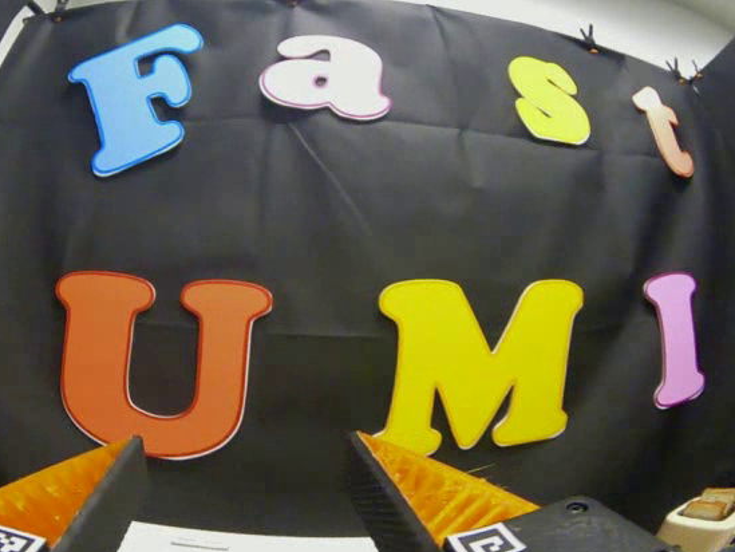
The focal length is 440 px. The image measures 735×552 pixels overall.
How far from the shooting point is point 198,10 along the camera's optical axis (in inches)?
25.90

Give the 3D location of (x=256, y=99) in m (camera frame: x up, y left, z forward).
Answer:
(0.324, 0.168, 0.621)

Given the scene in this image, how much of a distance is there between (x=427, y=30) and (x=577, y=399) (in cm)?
81.8

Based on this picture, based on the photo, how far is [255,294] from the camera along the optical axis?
54.2 centimetres

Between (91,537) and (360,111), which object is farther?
(360,111)

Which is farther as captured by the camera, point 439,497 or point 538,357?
point 538,357

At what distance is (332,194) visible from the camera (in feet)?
1.98

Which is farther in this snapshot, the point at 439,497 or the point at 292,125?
the point at 292,125

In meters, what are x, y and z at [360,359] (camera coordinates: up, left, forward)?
(-0.124, 0.006, 0.554)

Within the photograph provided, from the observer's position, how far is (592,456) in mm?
583

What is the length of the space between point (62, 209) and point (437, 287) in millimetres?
570

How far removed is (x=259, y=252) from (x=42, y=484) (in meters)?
0.49

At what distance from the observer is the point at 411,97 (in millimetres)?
684

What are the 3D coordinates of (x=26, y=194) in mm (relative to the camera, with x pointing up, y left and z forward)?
(142, 521, 497)

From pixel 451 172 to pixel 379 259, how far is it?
0.684 feet

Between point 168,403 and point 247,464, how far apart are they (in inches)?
5.35

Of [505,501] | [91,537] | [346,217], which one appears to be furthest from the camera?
[346,217]

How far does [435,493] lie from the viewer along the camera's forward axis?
109 mm

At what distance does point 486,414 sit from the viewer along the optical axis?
0.58 m

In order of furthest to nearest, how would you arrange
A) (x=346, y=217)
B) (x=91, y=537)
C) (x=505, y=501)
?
(x=346, y=217) > (x=505, y=501) > (x=91, y=537)

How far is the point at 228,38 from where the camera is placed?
2.137ft

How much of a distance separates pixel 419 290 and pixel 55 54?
33.19 inches

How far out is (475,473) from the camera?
558 mm
